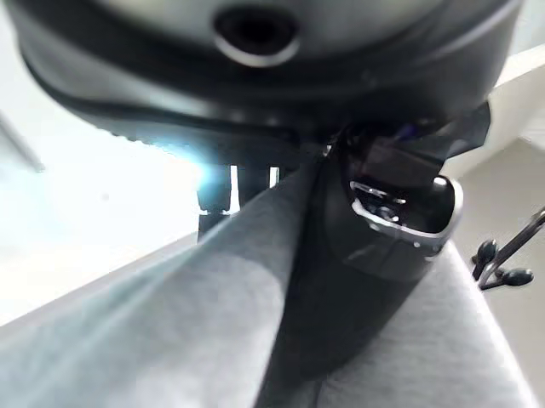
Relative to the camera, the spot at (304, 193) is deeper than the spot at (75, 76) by 0.026 m.
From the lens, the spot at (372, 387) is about 0.065 m away.
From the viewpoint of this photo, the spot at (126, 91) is 0.053 m away.
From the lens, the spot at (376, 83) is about 0.054 m away.
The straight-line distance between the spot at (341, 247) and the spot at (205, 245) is 0.037 m.
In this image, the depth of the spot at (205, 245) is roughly 0.072 m.
